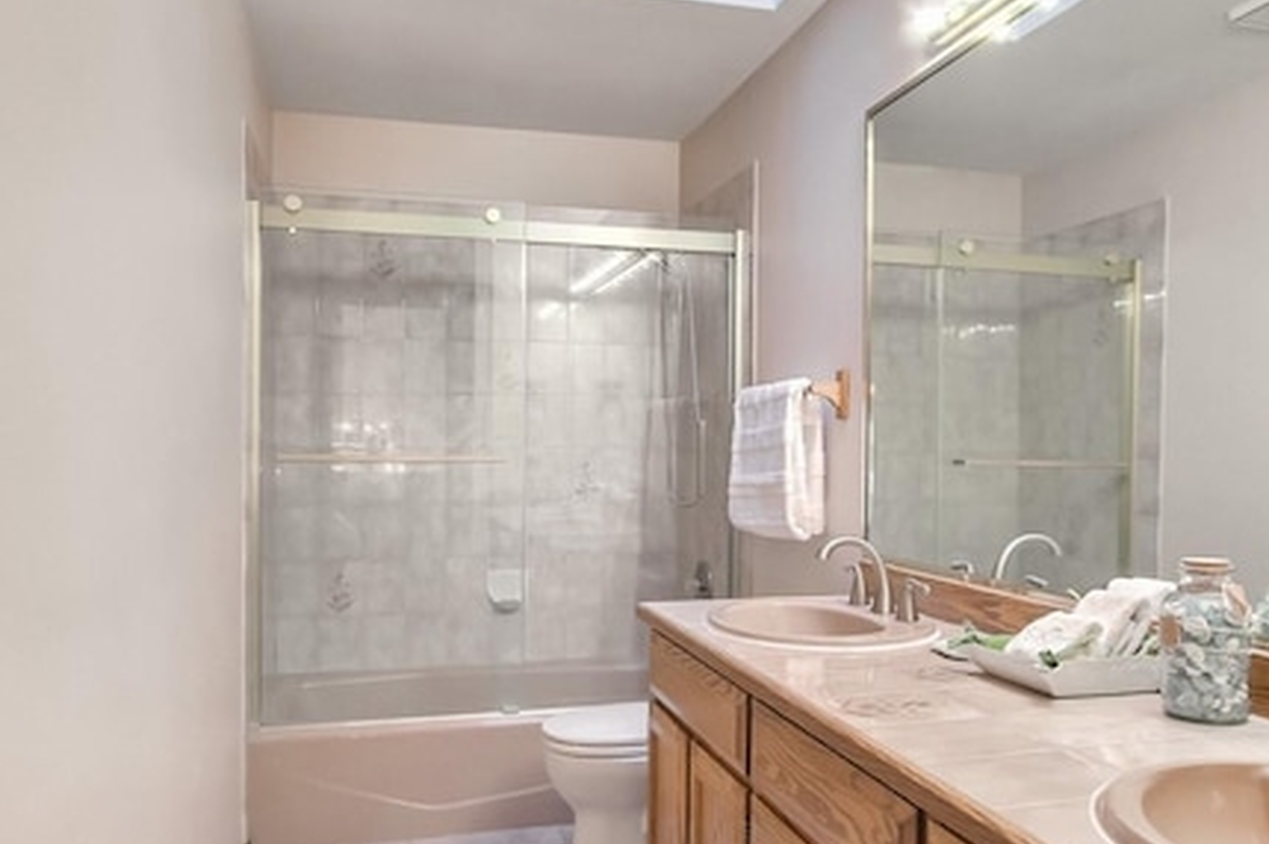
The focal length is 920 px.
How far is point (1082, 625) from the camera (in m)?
1.358
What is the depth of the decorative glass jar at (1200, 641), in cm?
117.8
